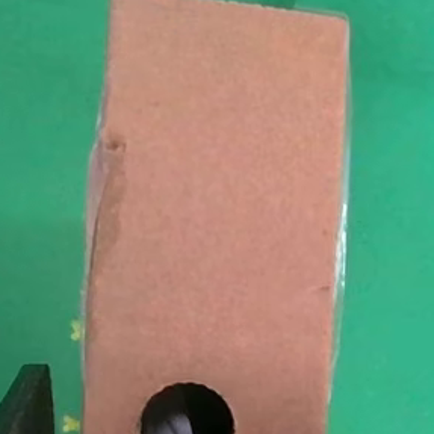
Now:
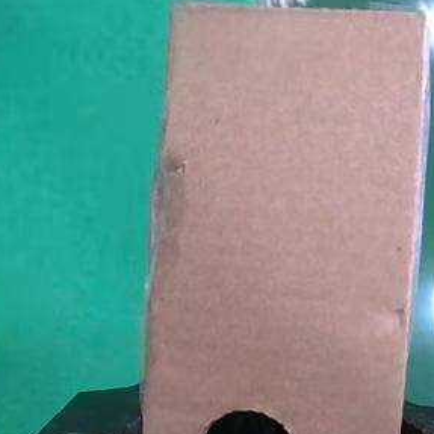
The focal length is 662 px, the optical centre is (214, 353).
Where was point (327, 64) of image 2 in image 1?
moved
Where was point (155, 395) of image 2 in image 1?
moved
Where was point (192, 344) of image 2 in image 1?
moved
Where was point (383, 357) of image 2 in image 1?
moved
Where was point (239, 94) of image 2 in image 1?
moved
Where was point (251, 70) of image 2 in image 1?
moved
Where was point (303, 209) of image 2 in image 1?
moved
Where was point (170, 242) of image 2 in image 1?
moved
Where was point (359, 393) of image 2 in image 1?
moved
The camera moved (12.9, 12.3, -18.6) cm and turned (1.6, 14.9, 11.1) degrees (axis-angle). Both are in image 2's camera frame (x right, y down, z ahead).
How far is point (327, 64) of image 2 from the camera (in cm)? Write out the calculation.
In image 1: it moved, so can't triangulate
Estimated depth ≈ 12.3 cm
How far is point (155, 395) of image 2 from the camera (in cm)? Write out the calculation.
In image 1: it moved, so can't triangulate
Estimated depth ≈ 12.5 cm
